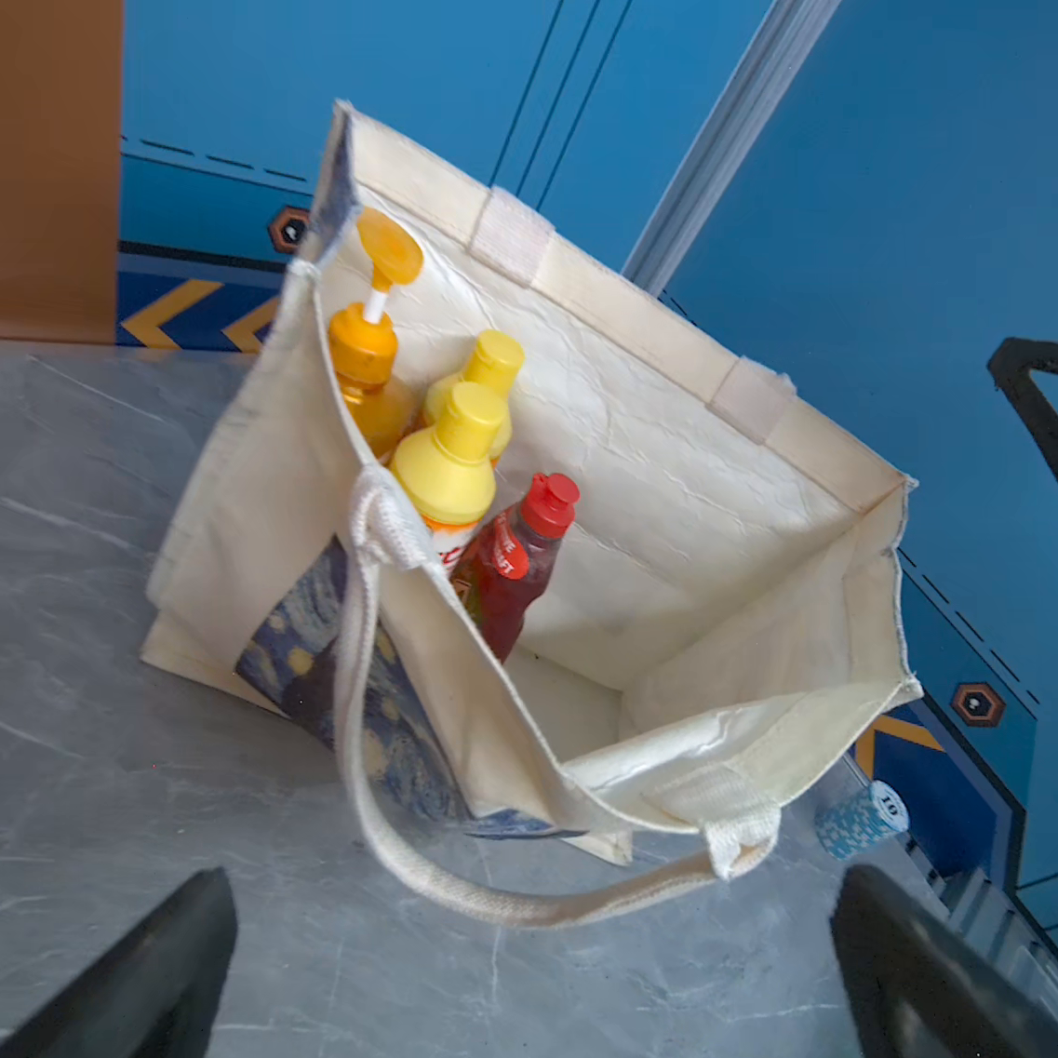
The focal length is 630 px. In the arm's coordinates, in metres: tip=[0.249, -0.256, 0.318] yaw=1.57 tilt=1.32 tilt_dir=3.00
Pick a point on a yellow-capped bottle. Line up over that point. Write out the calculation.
Yellow-capped bottle: pixel (439, 459)
Going straight down, the gripper lands: below the image
Gap right in the image ~ -0.006 m
Gap up in the image ~ 0.220 m
Image right, in the arm's axes = (cos(yaw), sin(yaw)) = (cos(1.57), sin(1.57)) = (0.001, 1.000)
Image up, in the arm's axes = (-sin(yaw), cos(yaw)) = (-1.000, 0.001)
Move = gap right * image right + gap up * image up = -0.006 * (0.001, 1.000) + 0.220 * (-1.000, 0.001) = (-0.220, -0.006) m
Goal = tip + move = (0.249, -0.256) + (-0.220, -0.006) = (0.029, -0.262) m
Distance to move = sqrt((-0.220)**2 + (-0.006)**2) = 0.220 m
Lined up to begin with (within 0.02 m)? 0.220 >= 0.02, so no
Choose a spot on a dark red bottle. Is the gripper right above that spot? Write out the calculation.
Dark red bottle: pixel (507, 560)
Going straight down, the gripper lands: below the image
Gap right in the image ~ 0.055 m
Gap up in the image ~ 0.226 m
Image right, in the arm's axes = (cos(yaw), sin(yaw)) = (cos(1.57), sin(1.57)) = (0.001, 1.000)
Image up, in the arm's axes = (-sin(yaw), cos(yaw)) = (-1.000, 0.001)
Move = gap right * image right + gap up * image up = 0.055 * (0.001, 1.000) + 0.226 * (-1.000, 0.001) = (-0.226, 0.055) m
Goal = tip + move = (0.249, -0.256) + (-0.226, 0.055) = (0.023, -0.201) m
Distance to move = sqrt((-0.226)**2 + 0.055**2) = 0.233 m
Lined up (within 0.02 m)? 0.233 >= 0.02, so no
